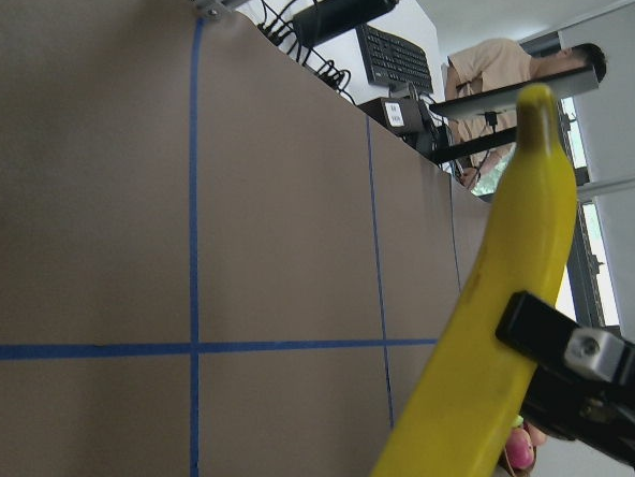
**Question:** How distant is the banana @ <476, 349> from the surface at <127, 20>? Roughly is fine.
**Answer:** Approximately 44 cm.

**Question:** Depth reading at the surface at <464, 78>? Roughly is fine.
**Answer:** Approximately 222 cm.

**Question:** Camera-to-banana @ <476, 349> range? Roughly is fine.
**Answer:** Estimated at 20 cm.

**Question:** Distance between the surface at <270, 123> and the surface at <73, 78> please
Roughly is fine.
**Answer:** 26 cm or so.

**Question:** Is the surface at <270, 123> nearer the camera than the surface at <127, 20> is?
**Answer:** no

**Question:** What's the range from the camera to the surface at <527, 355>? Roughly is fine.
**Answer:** It's roughly 19 cm from the lens.

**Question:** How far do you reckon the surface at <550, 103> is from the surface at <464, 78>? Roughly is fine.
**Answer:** That's roughly 222 cm.

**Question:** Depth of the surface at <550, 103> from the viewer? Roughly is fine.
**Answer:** The surface at <550, 103> sits about 18 cm away.

